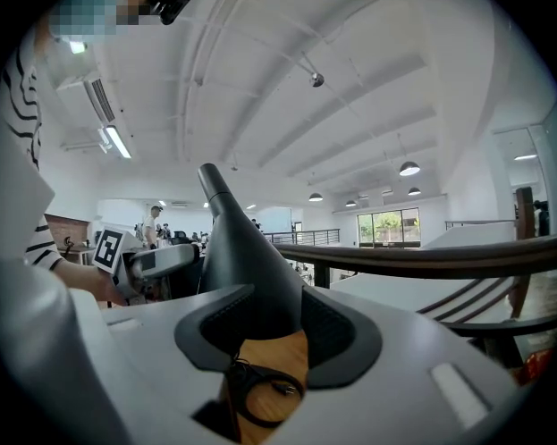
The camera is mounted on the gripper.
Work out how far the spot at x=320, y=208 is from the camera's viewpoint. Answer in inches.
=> 243.6 in
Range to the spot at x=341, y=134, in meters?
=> 3.220 m
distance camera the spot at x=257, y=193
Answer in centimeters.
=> 494.5 cm
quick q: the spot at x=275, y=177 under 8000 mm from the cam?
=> Yes
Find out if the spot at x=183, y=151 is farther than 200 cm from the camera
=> Yes
